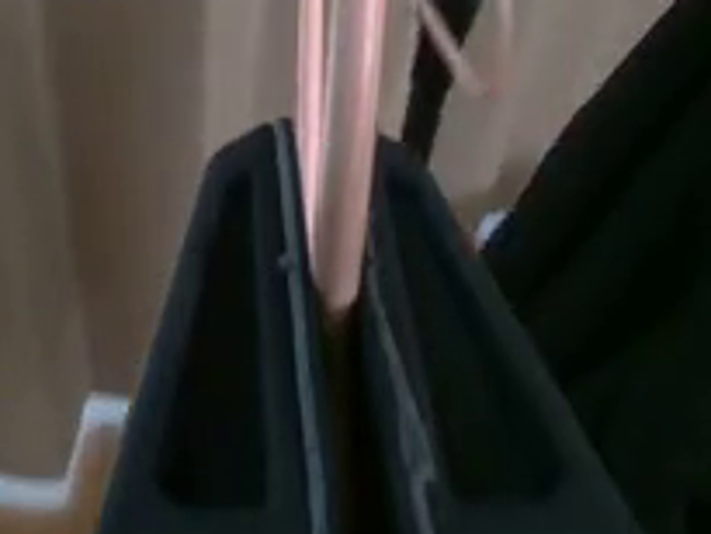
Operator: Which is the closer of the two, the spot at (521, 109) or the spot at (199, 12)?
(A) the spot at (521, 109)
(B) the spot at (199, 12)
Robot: B
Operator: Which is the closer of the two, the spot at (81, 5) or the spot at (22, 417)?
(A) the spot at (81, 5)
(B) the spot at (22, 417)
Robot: A
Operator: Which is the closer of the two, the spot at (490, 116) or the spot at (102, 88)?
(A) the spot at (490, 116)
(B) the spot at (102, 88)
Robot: B
